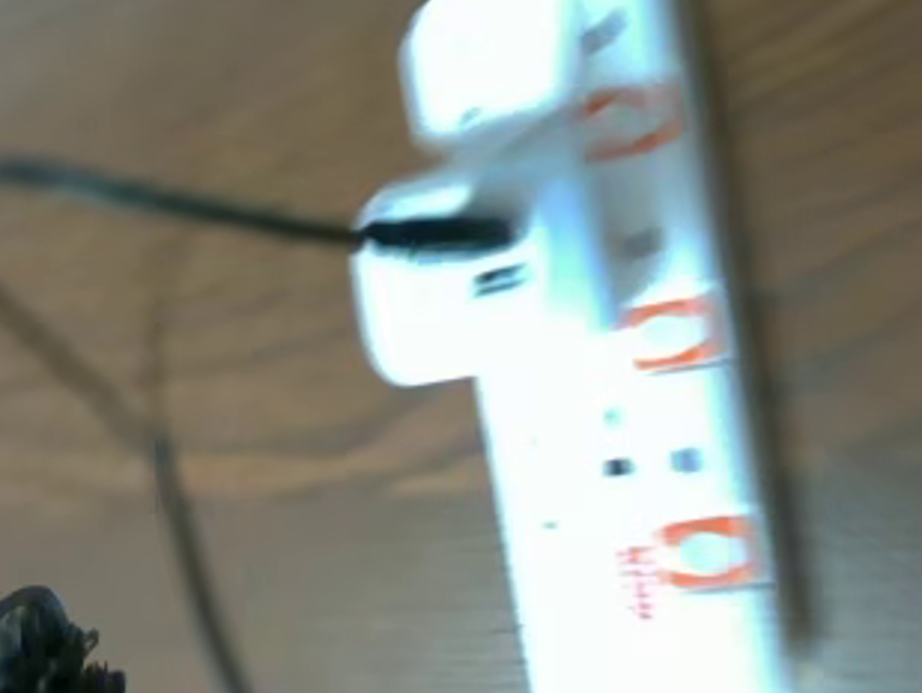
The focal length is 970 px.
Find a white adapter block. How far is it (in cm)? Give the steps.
Pixel: (586, 327)
Opposite edges: (388, 377), (733, 322)
Size in pixels = √((733 - 388)² + (377 - 322)²) = 349 px
Physical size ≈ 8.7 cm
Depth = focal length · physical size / size in pixels = 970 · 8.7 / 349 = 24.2 cm
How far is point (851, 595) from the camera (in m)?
0.243
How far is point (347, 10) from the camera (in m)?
0.311
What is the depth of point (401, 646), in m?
0.310
